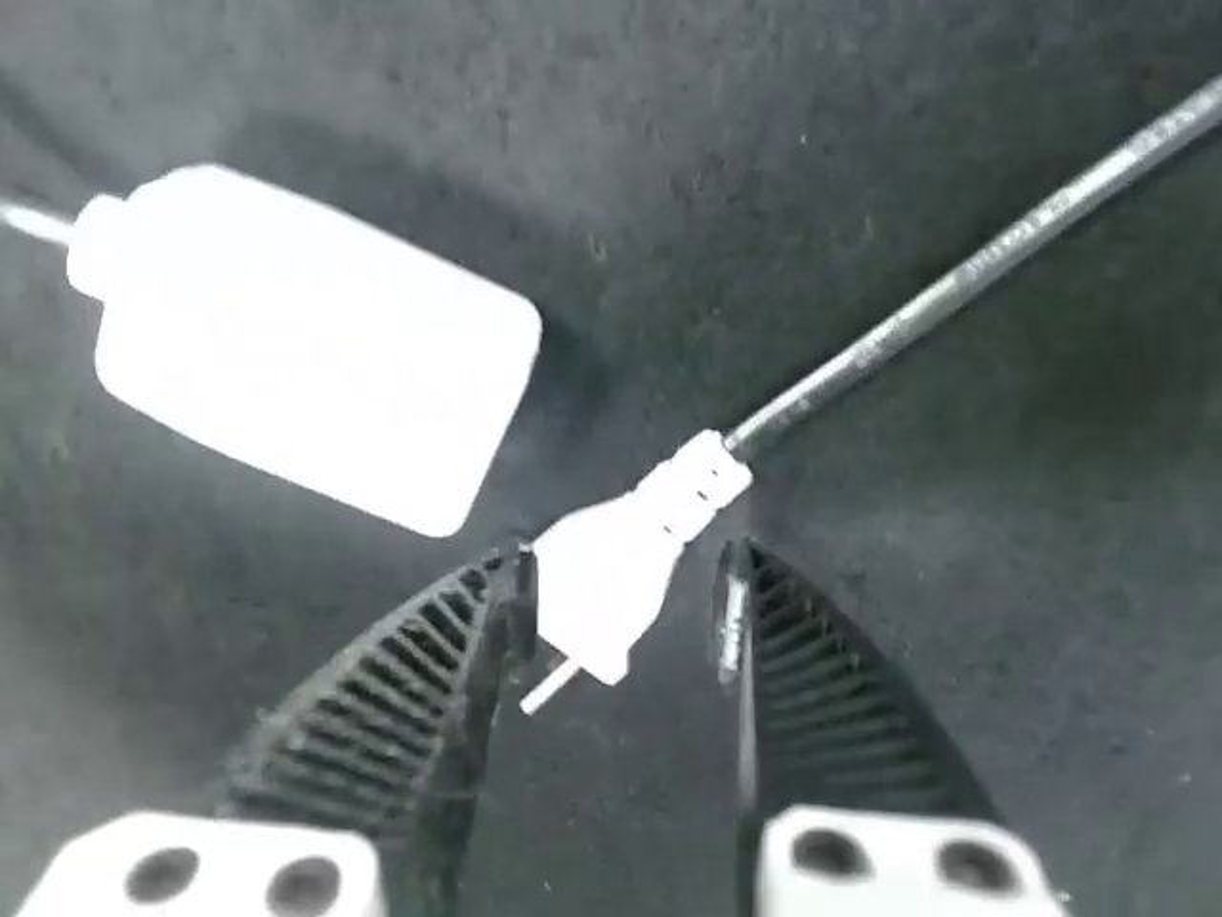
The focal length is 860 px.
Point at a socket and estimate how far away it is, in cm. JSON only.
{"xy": [314, 342], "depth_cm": 10.4}
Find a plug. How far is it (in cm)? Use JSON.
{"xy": [606, 566], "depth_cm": 12.6}
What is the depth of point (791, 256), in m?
0.115
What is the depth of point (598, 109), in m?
0.108
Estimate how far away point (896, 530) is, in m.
0.133
